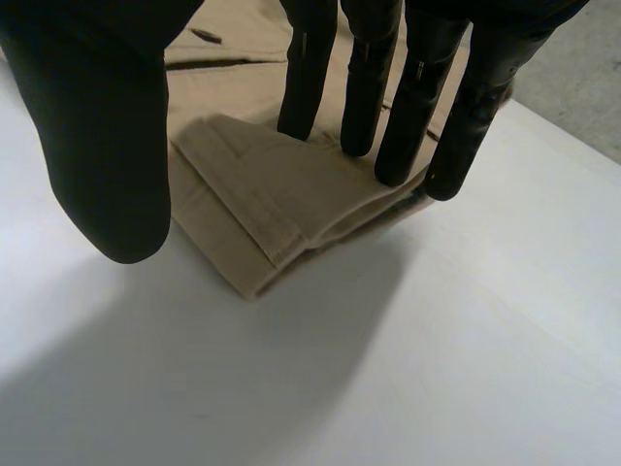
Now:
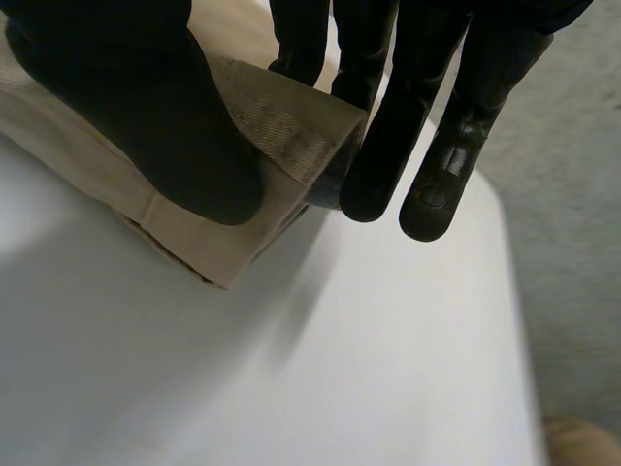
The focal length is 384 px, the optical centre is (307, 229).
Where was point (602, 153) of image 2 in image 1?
out of view
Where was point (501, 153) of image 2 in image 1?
out of view
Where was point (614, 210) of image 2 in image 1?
out of view
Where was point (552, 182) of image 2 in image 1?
out of view
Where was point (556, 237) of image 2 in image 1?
out of view
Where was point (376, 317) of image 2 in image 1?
out of view
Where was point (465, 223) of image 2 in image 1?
out of view
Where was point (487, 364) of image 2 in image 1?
out of view
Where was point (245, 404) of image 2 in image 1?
out of view
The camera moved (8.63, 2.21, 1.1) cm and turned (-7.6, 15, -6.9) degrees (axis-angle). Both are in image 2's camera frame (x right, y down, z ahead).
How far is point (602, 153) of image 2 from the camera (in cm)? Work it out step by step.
Same point in image 1: out of view, so can't triangulate
Estimated depth: about 60.3 cm
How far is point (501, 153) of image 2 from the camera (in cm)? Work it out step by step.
Same point in image 1: out of view, so can't triangulate
Estimated depth: about 65.4 cm
